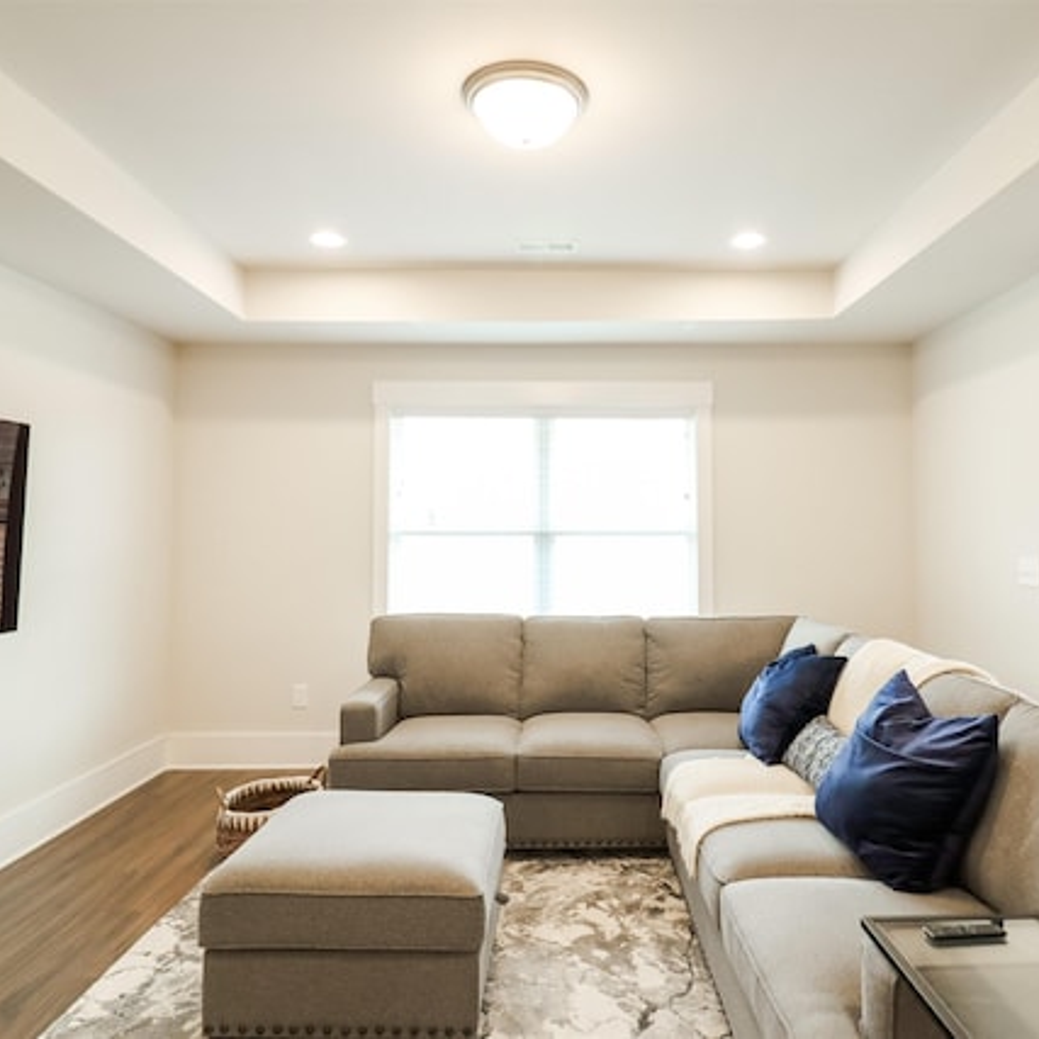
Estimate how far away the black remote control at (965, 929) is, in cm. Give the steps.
Opposite edges: (924, 934), (1006, 930)
True size across the view ≈ 14.5 cm
Apparent size = √((1006 - 924)² + (934 - 930)²) = 82 px
Focal length ≈ 710 px
Depth = focal length · true size / apparent size = 710 · 14.5 / 82 = 125.5 cm
